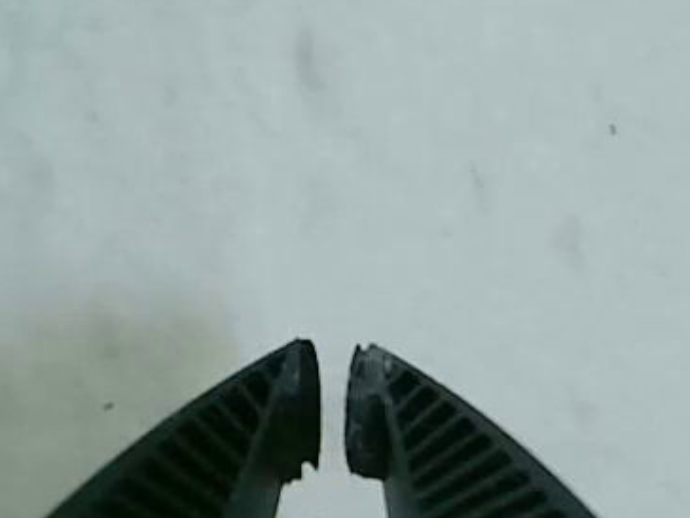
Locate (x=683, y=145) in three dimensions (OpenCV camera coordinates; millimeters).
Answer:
(75, -25, 191)

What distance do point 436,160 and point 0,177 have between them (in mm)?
80

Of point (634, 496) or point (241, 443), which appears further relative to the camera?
point (634, 496)

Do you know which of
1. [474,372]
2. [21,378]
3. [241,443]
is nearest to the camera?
[241,443]

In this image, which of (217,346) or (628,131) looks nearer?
(217,346)

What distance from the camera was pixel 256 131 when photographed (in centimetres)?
15.7

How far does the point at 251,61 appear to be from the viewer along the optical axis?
158mm

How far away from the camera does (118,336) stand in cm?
14.4

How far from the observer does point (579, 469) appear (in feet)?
0.56

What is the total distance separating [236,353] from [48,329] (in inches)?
1.23

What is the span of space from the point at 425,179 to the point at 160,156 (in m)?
0.05

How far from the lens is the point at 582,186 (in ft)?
0.59

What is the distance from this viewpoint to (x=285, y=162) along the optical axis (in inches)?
6.23

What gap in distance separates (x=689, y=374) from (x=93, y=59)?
13.5cm

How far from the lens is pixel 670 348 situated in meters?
0.18

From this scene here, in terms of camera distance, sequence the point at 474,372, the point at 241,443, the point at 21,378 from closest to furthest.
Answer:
the point at 241,443 < the point at 21,378 < the point at 474,372

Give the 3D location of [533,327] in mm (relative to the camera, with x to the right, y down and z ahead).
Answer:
(38, 14, 172)

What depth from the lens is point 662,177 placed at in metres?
0.19

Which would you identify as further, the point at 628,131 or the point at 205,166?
the point at 628,131

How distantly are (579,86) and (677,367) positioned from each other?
6.3 cm

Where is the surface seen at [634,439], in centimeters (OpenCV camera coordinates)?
(5.9, 3.7, 17.7)

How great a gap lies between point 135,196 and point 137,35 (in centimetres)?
2.9

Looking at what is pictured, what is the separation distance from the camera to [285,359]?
0.420 ft
